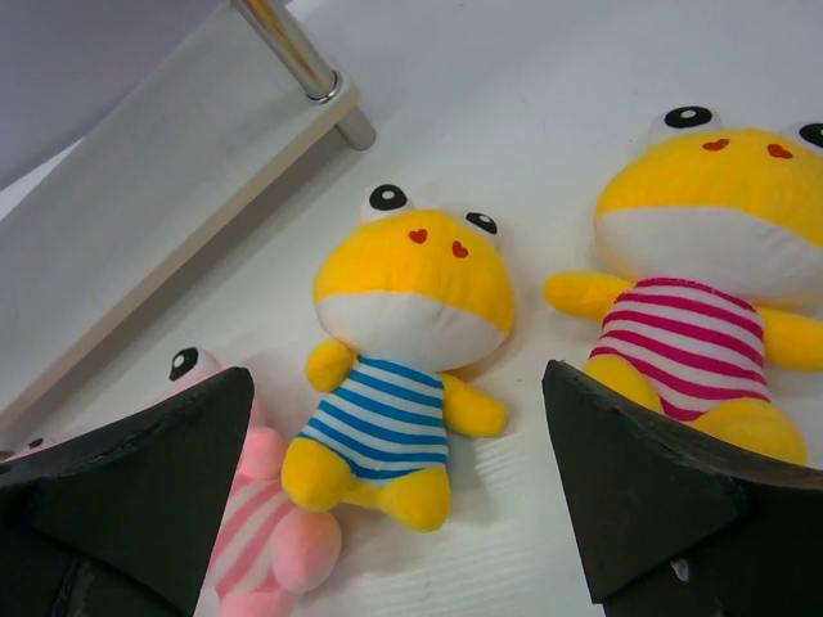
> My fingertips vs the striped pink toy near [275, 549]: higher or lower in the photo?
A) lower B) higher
B
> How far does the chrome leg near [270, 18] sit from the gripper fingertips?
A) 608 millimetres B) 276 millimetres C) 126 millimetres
B
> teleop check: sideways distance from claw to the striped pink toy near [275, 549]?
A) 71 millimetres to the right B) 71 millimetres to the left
B
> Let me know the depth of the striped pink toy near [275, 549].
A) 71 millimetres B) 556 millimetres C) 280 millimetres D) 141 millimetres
C
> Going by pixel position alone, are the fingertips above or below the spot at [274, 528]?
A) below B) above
B
